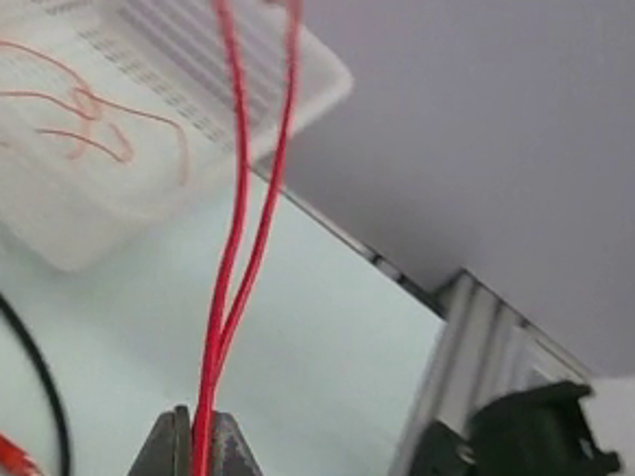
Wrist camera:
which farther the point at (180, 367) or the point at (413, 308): point at (413, 308)
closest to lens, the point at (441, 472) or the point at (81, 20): point at (441, 472)
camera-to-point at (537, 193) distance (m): 0.776
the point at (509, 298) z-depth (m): 0.833
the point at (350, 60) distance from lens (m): 0.767
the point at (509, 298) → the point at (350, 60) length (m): 0.268
